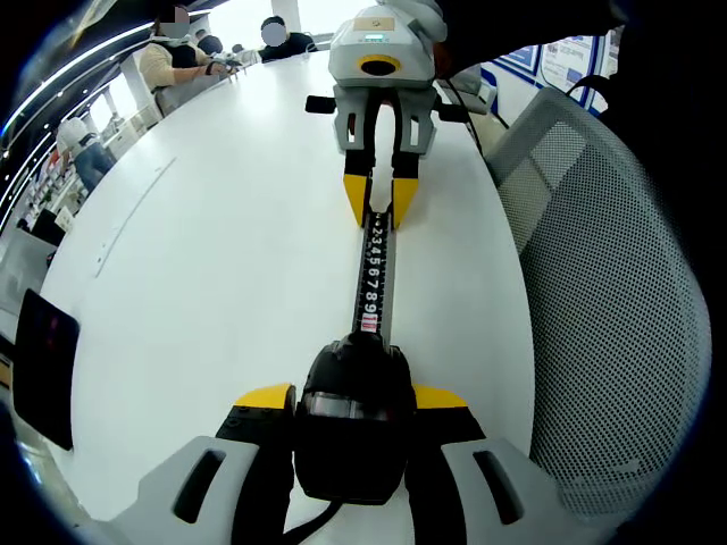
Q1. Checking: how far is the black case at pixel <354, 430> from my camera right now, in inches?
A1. 2.6 inches

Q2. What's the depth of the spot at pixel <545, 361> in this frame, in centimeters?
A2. 16.4 centimeters

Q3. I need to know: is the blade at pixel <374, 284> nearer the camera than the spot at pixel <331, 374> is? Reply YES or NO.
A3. NO

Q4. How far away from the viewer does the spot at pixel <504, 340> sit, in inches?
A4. 6.6 inches

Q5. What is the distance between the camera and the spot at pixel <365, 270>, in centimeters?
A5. 19.7 centimeters

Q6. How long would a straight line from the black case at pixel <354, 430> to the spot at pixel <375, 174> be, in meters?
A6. 0.264 meters

